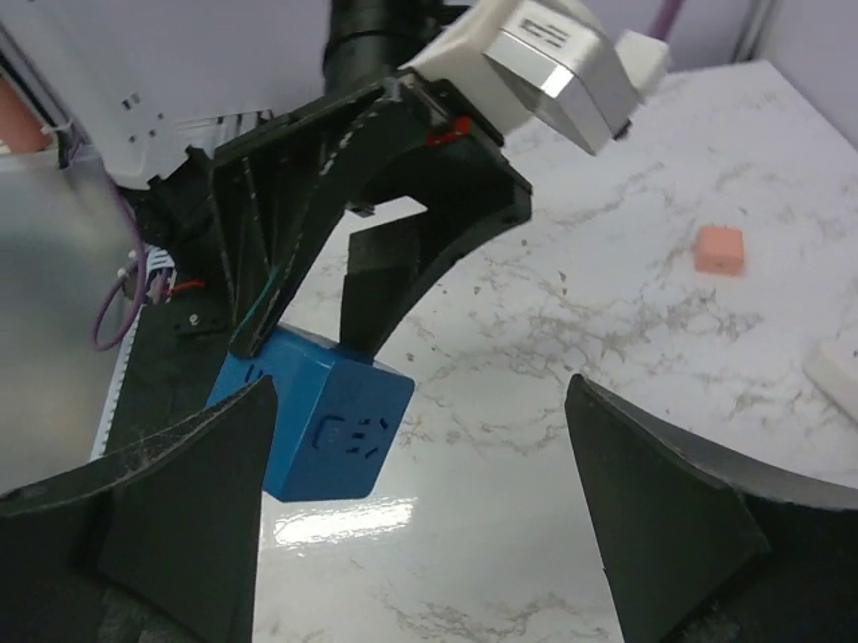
Input: If the camera image were flipped horizontally, on which side of the power strip seen at <833, 365> would the blue plug seen at <341, 402> appear, left or right?
Output: right
Input: Ignoring the half of the frame that the power strip seen at <833, 365> is in, which half remains to look at, left or right?
Output: left
Input: If the blue plug seen at <341, 402> were put where the power strip seen at <833, 365> is and the power strip seen at <833, 365> where the blue plug seen at <341, 402> is, would the power strip seen at <833, 365> be moving toward the camera?
Output: yes
Input: Would the power strip seen at <833, 365> need a longer hook than the blue plug seen at <341, 402> to pull it in to the camera?
Output: yes
